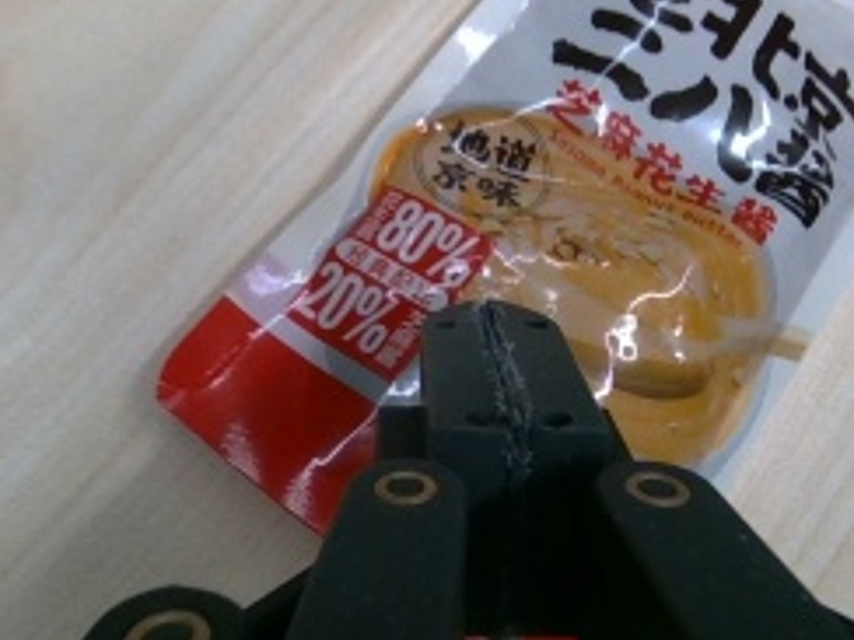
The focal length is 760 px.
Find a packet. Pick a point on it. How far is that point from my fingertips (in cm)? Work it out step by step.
Where the fingertips would meet: pixel (481, 369), depth ≈ 11.4 cm
Packet: pixel (642, 162), depth ≈ 13.8 cm
Forward = object depth - fingertip depth = 13.8 - 11.4 = 2.4 cm
Right of the fingertips ≈ 3.1 cm
Down from the fingertips ≈ -3.6 cm
Distance = √(forward² + right² + down²) = √(2.4² + 3.1² + (-3.6)²) = 5.3 cm
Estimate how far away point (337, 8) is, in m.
0.15
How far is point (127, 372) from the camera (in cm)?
12.9
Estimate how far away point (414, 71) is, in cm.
15.0
